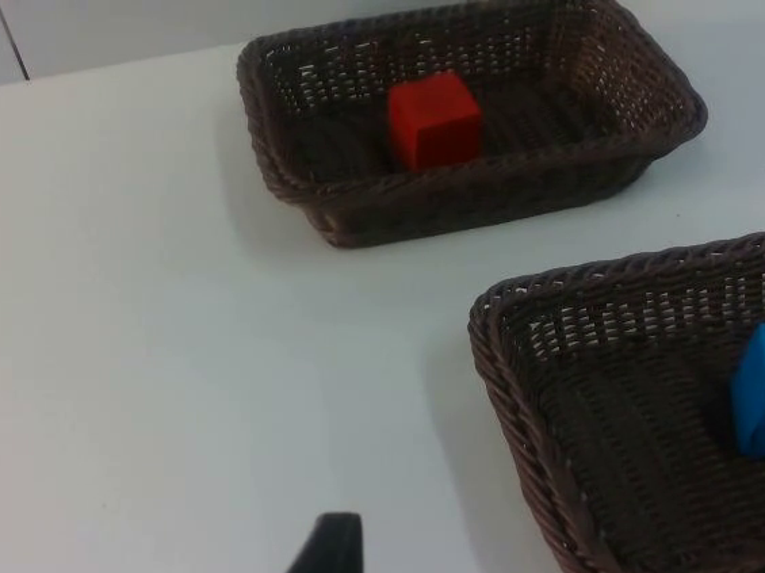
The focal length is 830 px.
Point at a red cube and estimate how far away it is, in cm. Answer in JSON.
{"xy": [436, 121], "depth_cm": 54.4}
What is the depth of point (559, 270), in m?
0.462
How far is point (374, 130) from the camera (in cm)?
62.8
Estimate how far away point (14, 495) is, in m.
0.452
